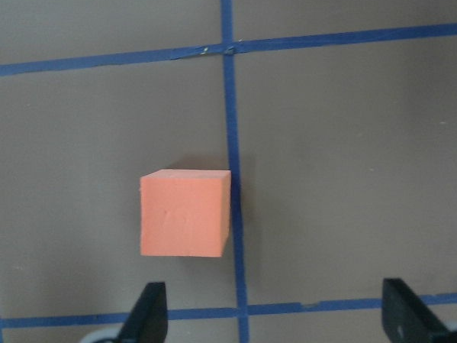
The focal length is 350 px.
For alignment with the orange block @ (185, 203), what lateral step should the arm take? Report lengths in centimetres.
Roughly 5.7 cm left for the orange block @ (185, 203).
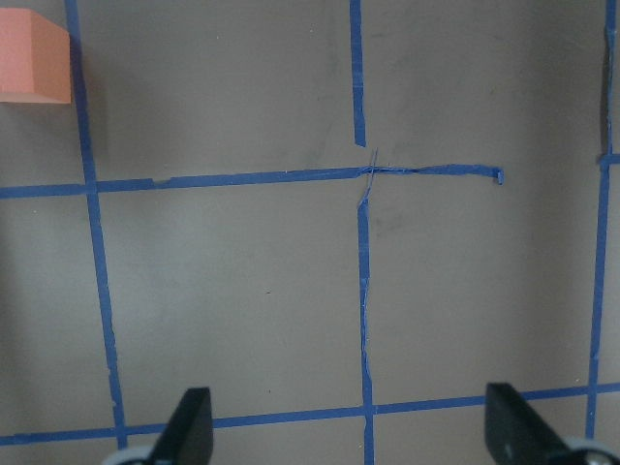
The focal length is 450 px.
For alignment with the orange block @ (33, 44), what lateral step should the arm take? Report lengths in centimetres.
Roughly 22.1 cm left for the orange block @ (33, 44).
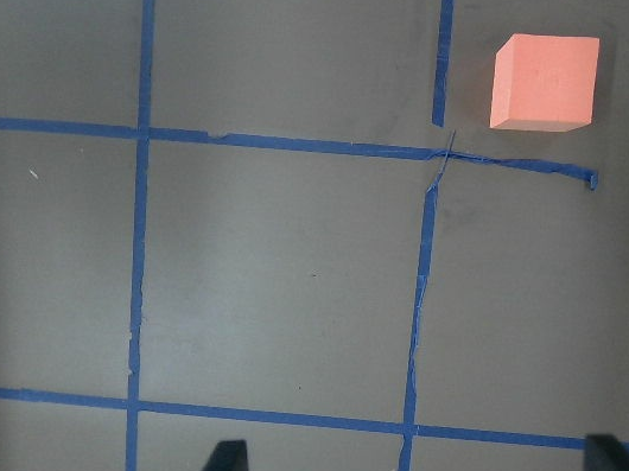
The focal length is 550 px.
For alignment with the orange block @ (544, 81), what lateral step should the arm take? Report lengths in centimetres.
Roughly 10.9 cm right for the orange block @ (544, 81).
